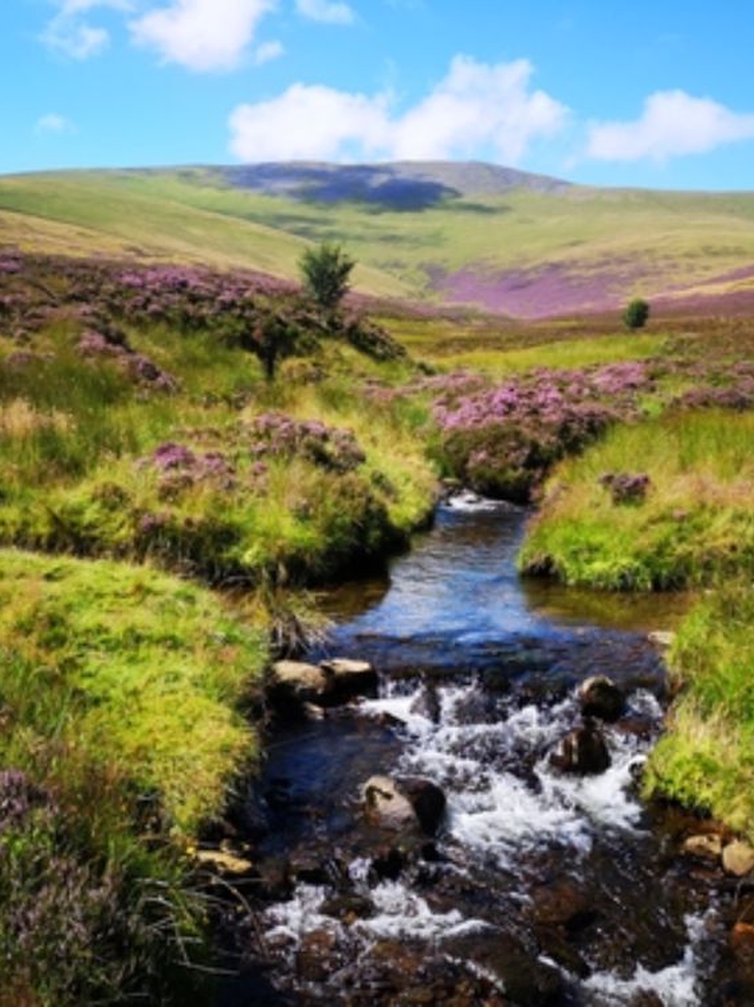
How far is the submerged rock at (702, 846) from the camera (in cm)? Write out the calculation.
Edges: (683, 841), (722, 849)
True size ~ 33.0 cm
Size in the image = sqrt((722 - 683)**2 + (849 - 841)**2) = 40 px
Focal length ~ 880 px
Distance from the camera = focal length * true size / size in the image = 880 * 33.0 / 40 = 726.0 cm
